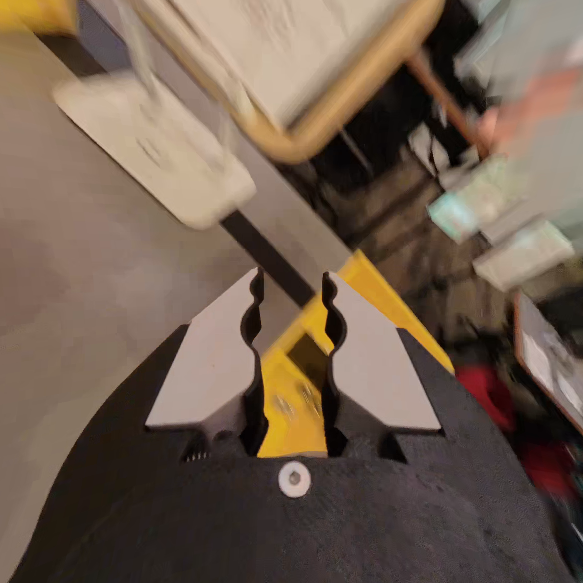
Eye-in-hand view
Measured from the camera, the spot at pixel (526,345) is 1.755 m away.
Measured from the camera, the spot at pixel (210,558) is 0.039 m away.
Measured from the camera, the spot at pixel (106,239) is 0.312 m away.
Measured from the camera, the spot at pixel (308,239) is 0.487 m away.
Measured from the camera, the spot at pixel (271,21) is 0.250 m away.
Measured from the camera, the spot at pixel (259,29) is 0.251 m away.
